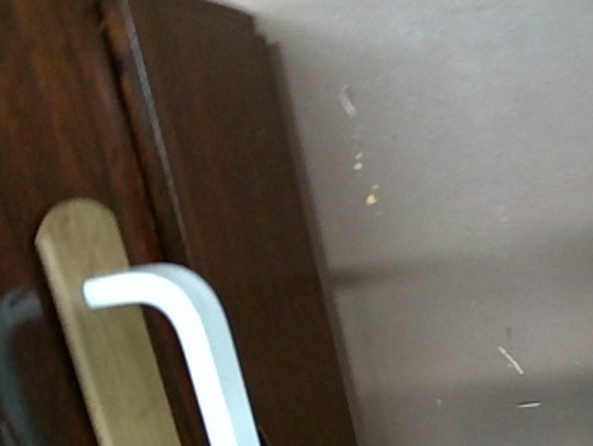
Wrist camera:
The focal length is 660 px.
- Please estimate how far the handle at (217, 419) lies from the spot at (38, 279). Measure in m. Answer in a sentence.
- The straight-line distance between the handle at (217, 419) and the spot at (38, 279) is 0.055 meters.
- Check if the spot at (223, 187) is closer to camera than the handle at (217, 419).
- no
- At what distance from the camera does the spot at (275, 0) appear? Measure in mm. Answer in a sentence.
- Seen from the camera, the spot at (275, 0) lies at a depth of 314 millimeters.
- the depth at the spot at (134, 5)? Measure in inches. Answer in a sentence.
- The spot at (134, 5) lies at roughly 8.8 inches from the camera.
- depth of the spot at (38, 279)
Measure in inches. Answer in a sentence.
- The depth of the spot at (38, 279) is 6.7 inches.
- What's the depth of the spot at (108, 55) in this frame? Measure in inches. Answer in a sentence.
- Seen from the camera, the spot at (108, 55) lies at a depth of 8.5 inches.
